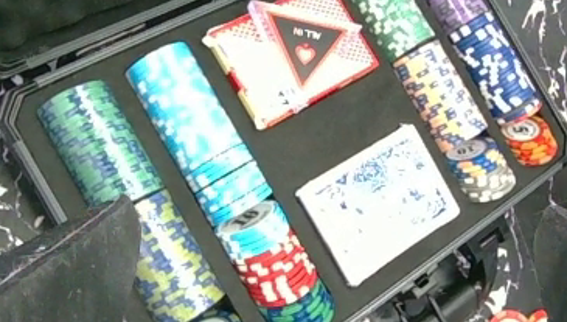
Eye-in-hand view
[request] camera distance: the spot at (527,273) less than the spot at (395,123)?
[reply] No.
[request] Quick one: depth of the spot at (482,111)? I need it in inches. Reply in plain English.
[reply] 17.7in from the camera.
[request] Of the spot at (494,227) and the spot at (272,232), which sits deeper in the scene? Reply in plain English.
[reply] The farther one is the spot at (494,227).
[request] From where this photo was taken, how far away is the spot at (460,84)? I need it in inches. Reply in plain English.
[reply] That's 17.0in.
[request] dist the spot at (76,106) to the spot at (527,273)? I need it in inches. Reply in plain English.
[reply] Somewhere around 13.6in.
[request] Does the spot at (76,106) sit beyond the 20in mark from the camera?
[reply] No.
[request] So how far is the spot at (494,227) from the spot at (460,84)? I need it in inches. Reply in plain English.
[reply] It's about 3.9in.
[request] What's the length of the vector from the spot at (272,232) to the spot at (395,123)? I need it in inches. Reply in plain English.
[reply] My estimate is 4.4in.
